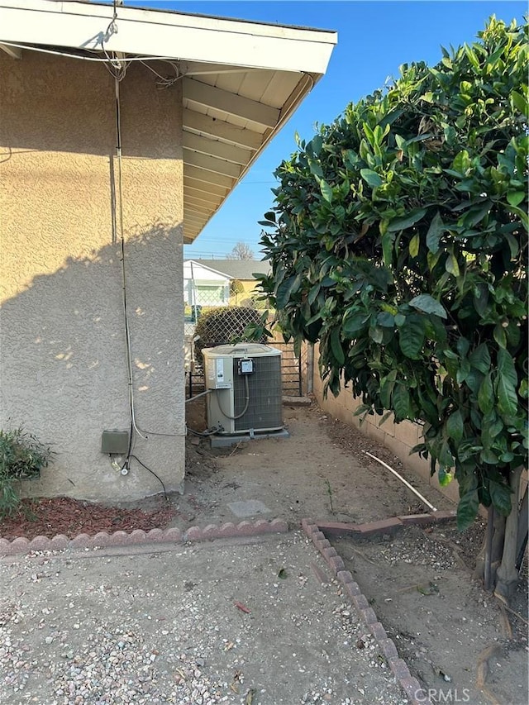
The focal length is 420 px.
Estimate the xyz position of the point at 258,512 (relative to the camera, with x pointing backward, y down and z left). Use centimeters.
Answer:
(-335, 126, 5)

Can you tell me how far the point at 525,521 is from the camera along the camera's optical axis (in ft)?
7.23

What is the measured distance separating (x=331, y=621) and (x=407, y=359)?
1.35m

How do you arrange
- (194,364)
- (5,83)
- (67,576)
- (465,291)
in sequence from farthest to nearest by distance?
(194,364), (5,83), (67,576), (465,291)

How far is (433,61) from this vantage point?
2.04 metres

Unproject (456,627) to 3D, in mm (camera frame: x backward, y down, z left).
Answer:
(-2100, 1360, -950)

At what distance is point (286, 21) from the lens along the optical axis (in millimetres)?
2707

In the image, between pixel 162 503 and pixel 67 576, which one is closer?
pixel 67 576

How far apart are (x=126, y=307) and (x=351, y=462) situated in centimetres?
281

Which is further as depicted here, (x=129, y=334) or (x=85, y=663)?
(x=129, y=334)

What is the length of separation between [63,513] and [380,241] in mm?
2951

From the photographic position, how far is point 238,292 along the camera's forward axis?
2777 cm

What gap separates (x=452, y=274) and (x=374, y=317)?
1.08 feet

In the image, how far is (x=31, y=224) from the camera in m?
3.22

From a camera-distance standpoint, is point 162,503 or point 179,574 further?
point 162,503

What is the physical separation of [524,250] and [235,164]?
435cm

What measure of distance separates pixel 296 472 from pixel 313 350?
10.7ft

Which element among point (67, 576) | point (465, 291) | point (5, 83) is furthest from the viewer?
point (5, 83)

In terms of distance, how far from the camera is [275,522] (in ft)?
9.73

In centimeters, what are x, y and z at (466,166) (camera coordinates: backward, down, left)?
(-150, -66, -71)

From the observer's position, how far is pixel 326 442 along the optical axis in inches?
210

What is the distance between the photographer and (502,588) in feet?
7.30

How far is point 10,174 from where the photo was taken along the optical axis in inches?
125
